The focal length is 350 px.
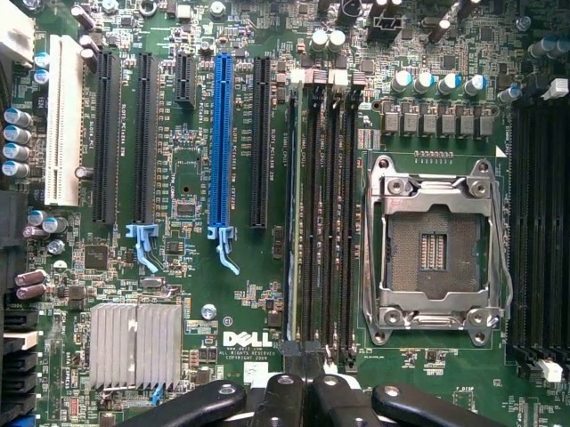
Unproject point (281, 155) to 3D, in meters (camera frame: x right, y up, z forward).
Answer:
(-0.001, 0.034, 0.192)

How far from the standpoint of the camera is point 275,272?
0.19 metres

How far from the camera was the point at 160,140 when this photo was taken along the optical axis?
0.625ft

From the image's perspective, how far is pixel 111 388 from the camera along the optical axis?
0.18 m

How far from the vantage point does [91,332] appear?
7.03 inches

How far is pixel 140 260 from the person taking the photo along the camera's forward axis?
173 millimetres

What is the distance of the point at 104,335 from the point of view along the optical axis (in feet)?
0.58

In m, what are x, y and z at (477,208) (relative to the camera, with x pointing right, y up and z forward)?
(0.104, 0.005, 0.186)

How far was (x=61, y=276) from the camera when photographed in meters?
0.19

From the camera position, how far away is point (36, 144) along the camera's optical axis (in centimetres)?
18.8

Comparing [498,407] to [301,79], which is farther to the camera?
[498,407]

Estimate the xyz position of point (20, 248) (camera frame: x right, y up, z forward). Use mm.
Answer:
(-138, -16, 181)

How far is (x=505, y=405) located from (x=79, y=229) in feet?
0.84

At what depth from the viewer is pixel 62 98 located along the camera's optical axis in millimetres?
176

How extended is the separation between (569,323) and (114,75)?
0.923ft

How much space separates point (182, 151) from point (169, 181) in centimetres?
1.7

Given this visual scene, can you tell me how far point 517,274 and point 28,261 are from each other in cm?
26.6

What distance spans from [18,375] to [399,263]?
0.21m

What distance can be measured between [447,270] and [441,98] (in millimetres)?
96
